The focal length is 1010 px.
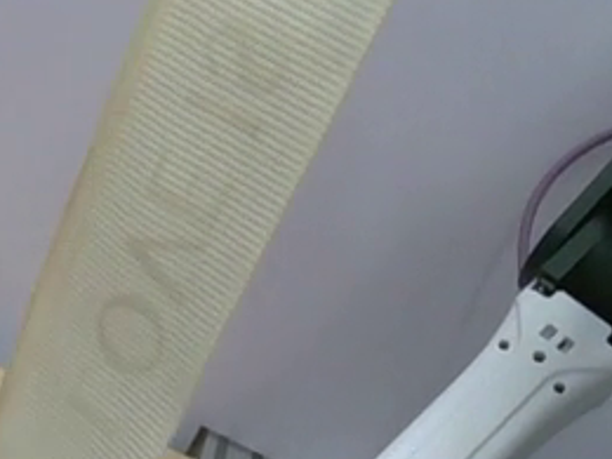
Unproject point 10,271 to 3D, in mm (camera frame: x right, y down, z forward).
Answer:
(-223, 32, 743)

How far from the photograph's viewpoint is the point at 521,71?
2.222 feet

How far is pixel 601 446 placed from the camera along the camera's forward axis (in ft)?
2.509

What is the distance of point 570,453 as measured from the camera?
2.523 ft

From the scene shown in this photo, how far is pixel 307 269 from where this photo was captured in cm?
73.9

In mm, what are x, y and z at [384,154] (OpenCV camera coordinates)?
(51, -49, 703)

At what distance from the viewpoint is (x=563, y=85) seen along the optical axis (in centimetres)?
67.8

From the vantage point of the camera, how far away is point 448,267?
2.395 feet

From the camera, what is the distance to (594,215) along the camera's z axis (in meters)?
0.543

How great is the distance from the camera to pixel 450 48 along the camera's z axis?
0.674 m

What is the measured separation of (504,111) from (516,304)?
0.648 ft

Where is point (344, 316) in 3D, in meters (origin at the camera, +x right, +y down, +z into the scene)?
(0.027, 0.066, 0.751)

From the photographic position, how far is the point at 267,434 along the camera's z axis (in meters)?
0.793
